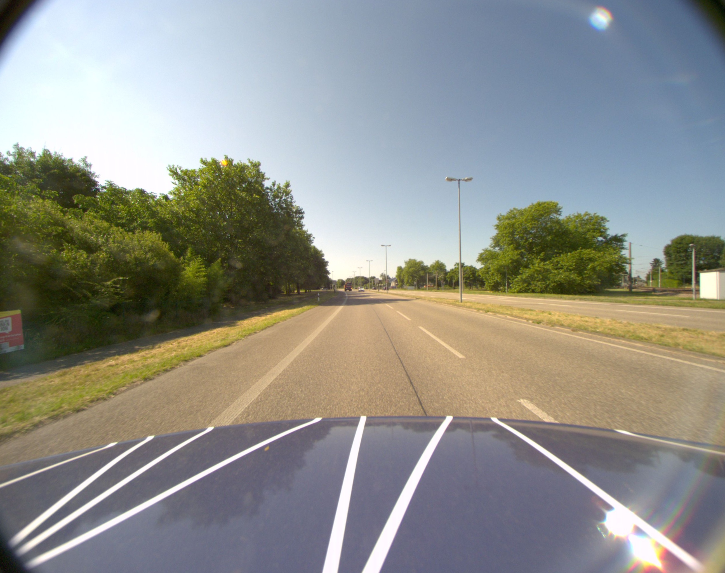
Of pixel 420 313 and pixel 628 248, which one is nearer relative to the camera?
pixel 420 313

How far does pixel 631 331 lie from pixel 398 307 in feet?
39.4

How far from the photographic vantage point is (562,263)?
3996cm

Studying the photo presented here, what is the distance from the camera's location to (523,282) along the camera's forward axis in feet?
135

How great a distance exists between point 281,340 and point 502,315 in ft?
31.0

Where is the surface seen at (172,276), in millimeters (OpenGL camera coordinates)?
(-11446, 762, -15261)

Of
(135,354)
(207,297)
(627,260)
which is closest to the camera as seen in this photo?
(135,354)

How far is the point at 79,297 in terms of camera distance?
35.8 ft

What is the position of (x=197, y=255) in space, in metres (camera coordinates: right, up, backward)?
(-13.93, 2.79, -21.25)

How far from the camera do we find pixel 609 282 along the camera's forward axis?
160ft

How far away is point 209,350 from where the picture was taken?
7.06 metres

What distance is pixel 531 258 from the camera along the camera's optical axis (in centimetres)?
4285

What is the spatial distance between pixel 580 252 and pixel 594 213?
19141mm

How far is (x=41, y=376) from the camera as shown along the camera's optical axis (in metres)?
6.69

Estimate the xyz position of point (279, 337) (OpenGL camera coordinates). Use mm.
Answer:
(-3010, -1691, -9062)

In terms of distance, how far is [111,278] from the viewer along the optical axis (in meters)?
11.3

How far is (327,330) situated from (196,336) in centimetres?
603

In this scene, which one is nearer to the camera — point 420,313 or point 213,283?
point 420,313

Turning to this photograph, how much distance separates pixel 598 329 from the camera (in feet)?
26.3

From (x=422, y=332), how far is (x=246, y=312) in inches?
717

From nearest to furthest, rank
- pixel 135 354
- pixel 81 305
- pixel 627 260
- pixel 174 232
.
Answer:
pixel 135 354, pixel 81 305, pixel 174 232, pixel 627 260

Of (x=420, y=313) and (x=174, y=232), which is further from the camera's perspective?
(x=174, y=232)

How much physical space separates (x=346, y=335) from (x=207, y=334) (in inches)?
268
